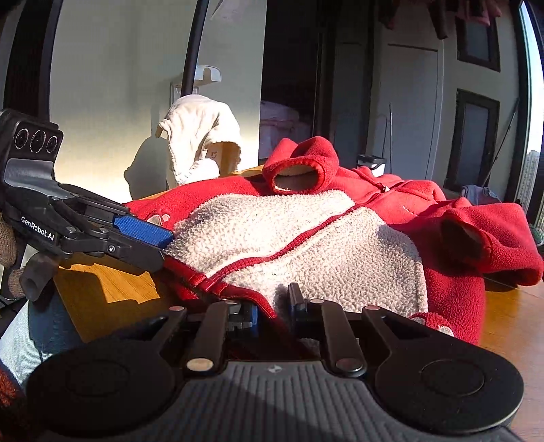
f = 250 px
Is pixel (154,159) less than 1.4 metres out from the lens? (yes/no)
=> yes
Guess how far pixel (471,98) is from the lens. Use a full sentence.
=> The camera is separated from pixel (471,98) by 1.490 metres.
